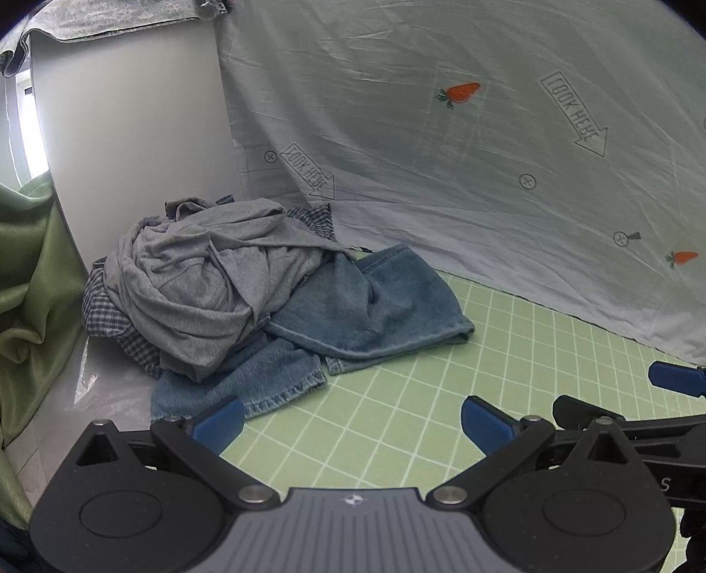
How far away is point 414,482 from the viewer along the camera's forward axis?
288 mm

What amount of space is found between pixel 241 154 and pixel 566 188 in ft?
2.046

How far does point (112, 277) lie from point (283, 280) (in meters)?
0.228

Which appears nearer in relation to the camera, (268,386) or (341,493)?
(341,493)

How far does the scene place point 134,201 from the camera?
0.436 m

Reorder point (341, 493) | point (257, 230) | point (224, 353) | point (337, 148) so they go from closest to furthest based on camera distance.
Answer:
point (341, 493), point (224, 353), point (257, 230), point (337, 148)

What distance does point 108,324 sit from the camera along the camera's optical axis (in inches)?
13.07

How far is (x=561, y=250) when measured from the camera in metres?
0.477

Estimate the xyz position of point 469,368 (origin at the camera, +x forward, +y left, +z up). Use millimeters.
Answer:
(397, -149, -59)

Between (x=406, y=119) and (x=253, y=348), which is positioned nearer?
(x=253, y=348)

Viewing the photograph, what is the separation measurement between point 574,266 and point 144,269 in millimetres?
641

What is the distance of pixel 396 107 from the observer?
44.4 centimetres

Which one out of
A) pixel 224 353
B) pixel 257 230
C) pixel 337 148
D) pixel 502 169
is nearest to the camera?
pixel 224 353

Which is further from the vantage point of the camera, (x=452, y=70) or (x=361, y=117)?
(x=361, y=117)

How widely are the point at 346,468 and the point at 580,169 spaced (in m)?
0.526

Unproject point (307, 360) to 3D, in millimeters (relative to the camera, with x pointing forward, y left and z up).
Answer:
(388, 52, -45)

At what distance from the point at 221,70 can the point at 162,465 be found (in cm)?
70.3

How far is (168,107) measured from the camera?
42.2cm

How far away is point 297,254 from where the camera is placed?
1.403 feet

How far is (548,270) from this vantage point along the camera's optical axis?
501 mm

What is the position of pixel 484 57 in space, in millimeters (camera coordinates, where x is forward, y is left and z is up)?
(317, -184, 366)

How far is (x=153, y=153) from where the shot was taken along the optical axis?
17.14 inches
